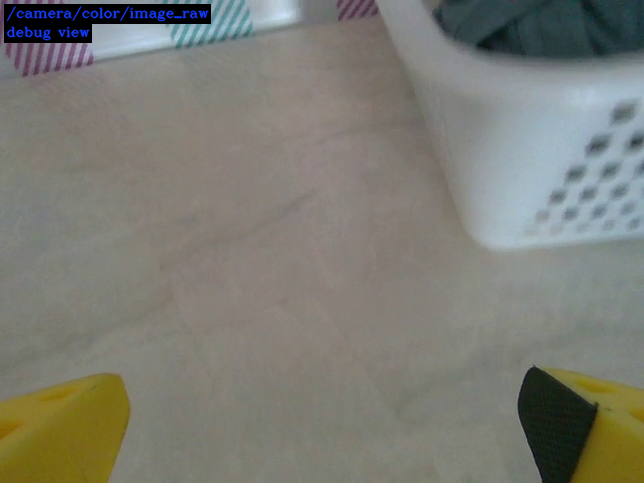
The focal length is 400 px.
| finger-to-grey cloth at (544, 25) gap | 24.8cm. |
